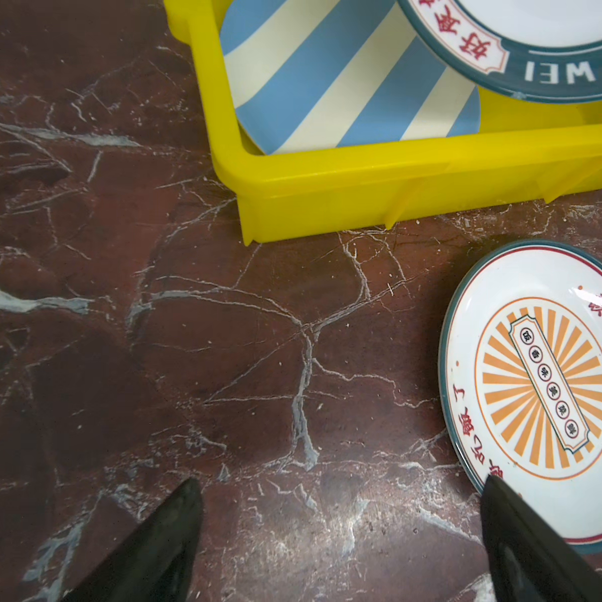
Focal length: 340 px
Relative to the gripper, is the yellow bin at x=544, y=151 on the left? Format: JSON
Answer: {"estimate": false}
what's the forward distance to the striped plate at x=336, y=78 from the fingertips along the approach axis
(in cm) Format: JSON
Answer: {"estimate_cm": 23.9}
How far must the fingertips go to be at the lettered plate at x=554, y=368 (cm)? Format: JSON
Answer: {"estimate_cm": 23.1}
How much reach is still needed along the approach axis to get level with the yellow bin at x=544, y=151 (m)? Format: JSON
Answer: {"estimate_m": 0.133}
